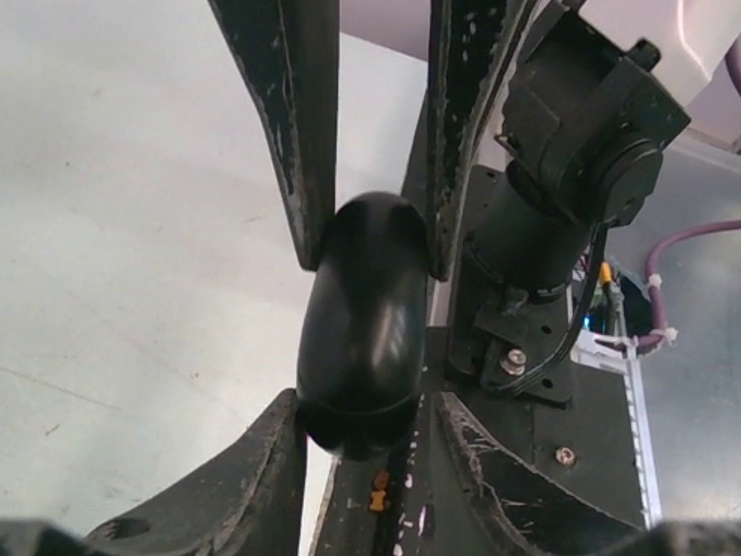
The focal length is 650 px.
At what distance from the camera does the closed black charging case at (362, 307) appear, in cm? No need to be exact. -> 13 cm
Please check if the fingers are aligned to the closed black charging case within 2 cm. Return a boolean. -> False
